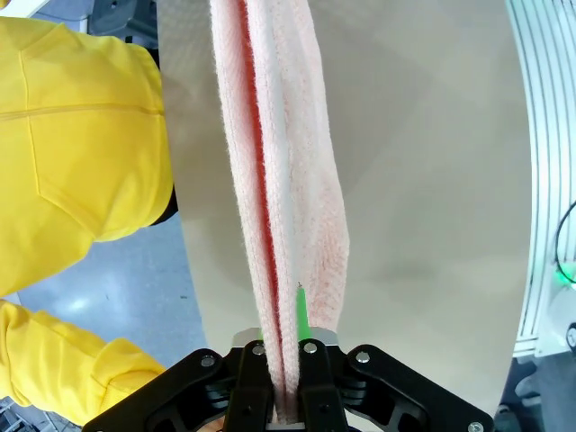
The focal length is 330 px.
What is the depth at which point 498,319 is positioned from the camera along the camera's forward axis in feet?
1.529

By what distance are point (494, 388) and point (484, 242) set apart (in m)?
0.318

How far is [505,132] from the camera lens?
0.402 metres

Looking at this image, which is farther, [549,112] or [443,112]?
[549,112]

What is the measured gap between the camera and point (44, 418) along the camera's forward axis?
2510 mm

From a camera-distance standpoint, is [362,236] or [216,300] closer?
[362,236]

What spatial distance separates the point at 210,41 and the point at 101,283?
6.096 feet

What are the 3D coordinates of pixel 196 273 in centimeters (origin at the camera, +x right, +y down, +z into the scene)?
(-16.8, 9.6, 58.4)

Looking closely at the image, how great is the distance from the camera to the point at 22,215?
30.5cm

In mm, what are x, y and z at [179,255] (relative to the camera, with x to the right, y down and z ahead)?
(-554, 175, 1615)

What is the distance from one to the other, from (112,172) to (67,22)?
1.988 meters

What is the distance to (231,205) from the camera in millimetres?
536

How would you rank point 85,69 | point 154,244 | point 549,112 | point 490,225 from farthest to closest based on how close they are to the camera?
1. point 154,244
2. point 549,112
3. point 490,225
4. point 85,69

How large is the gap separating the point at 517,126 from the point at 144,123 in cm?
58.9

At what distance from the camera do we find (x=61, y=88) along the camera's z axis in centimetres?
32.6

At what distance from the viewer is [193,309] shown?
1680mm

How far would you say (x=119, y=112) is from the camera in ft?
1.386

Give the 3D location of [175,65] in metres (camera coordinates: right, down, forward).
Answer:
(-0.196, -0.272, 0.503)

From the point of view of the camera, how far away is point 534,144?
0.506 m

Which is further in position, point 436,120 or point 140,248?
point 140,248

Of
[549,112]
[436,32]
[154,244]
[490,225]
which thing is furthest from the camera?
[154,244]

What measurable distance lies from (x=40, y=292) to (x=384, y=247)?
9.087ft

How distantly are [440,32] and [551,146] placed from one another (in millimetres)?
348
